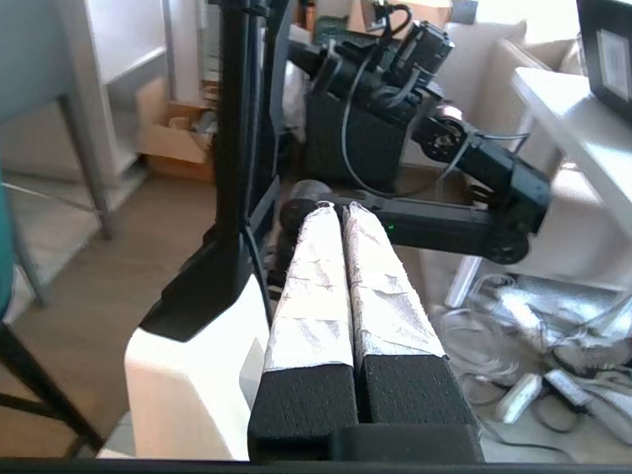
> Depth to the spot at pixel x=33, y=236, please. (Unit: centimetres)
150.9 centimetres
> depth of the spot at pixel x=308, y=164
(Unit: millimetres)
1918 millimetres
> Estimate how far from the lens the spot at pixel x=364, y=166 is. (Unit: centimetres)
190.0 centimetres
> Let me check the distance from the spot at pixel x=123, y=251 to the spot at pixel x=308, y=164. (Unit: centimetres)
86.1 centimetres
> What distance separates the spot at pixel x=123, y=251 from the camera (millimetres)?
1507 millimetres
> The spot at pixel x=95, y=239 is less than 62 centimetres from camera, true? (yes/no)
No
